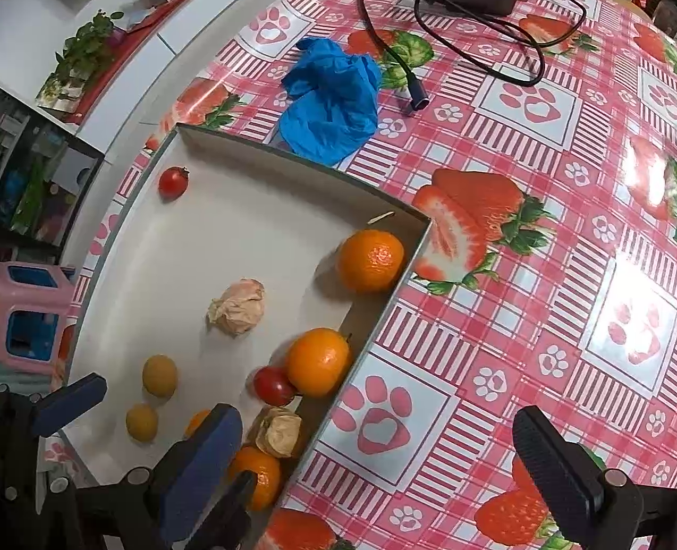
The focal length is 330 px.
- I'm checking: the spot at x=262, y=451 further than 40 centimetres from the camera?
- nope
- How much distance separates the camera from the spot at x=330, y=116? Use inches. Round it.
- 9 inches
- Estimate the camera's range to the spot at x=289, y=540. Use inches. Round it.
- 7 inches
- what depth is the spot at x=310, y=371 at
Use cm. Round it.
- 17 centimetres
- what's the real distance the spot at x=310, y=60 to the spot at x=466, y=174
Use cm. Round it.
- 17 centimetres
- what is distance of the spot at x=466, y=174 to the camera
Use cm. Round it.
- 21 centimetres
